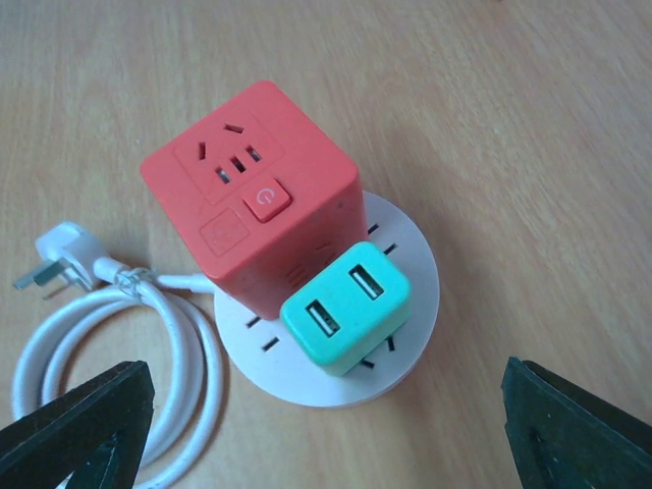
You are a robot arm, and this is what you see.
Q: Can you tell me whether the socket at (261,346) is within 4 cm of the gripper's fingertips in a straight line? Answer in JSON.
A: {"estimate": false}
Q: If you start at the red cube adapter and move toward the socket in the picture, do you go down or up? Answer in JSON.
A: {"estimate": "down"}
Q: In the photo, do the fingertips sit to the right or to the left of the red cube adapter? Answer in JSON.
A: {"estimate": "right"}
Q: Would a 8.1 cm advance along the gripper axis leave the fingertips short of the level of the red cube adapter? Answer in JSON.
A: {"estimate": false}
